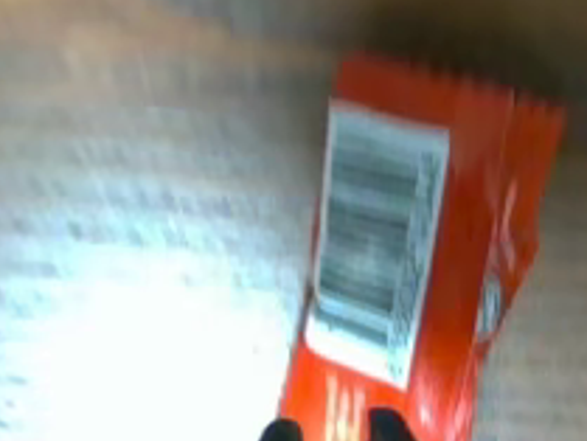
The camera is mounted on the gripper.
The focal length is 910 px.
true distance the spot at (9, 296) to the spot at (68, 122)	0.029 meters.
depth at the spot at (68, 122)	0.132 meters.
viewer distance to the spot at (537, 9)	0.123 meters.
